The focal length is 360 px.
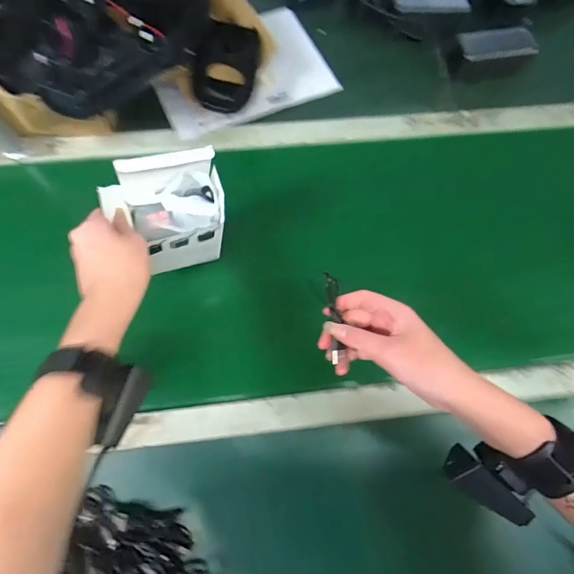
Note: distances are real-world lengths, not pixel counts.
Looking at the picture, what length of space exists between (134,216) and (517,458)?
43.1 cm

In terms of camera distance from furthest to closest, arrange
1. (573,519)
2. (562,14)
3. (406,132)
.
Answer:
(562,14) > (406,132) > (573,519)

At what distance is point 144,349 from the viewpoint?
1.807ft

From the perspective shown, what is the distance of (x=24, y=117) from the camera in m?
0.472

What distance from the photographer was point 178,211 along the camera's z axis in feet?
1.354

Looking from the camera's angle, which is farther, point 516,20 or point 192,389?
point 516,20

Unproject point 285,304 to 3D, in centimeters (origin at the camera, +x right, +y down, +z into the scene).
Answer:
(-0.3, 2.8, 60.4)

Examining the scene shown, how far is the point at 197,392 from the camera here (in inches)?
22.30

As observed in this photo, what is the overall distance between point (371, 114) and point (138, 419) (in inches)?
23.80

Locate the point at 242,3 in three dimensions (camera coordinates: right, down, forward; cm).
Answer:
(-7.0, -44.8, 57.5)

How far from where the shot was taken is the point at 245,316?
1.986ft

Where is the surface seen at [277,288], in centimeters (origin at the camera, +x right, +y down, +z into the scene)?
(-1.6, 0.3, 60.4)

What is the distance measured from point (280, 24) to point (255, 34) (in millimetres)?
132

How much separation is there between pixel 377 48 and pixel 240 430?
2.286 ft

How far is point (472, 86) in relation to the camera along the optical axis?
71.5 centimetres

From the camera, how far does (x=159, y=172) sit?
0.398m

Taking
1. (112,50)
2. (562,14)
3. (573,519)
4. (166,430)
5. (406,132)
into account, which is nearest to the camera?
(573,519)

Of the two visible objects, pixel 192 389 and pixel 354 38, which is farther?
pixel 354 38

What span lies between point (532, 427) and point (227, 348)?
1.406 feet

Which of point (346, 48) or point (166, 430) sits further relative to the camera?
point (346, 48)

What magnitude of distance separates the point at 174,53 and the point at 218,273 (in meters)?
0.323

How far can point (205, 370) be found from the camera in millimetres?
578

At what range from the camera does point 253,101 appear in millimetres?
633
